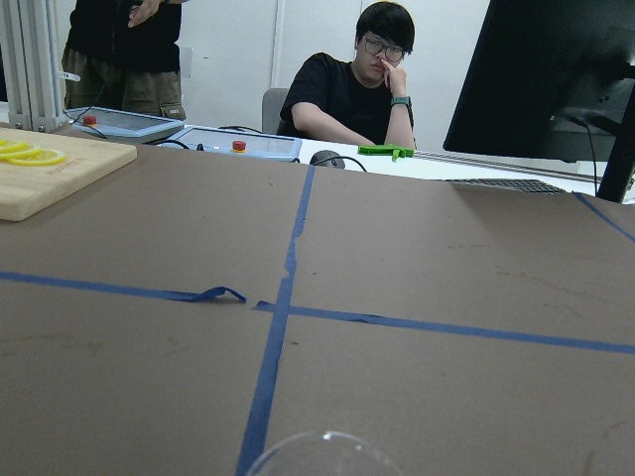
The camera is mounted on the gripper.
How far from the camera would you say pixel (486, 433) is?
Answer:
Approximately 24 cm
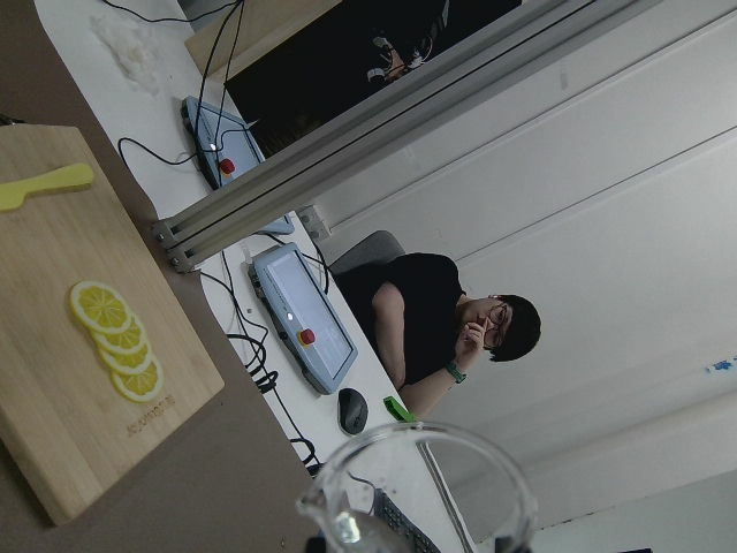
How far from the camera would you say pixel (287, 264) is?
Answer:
Approximately 110 cm
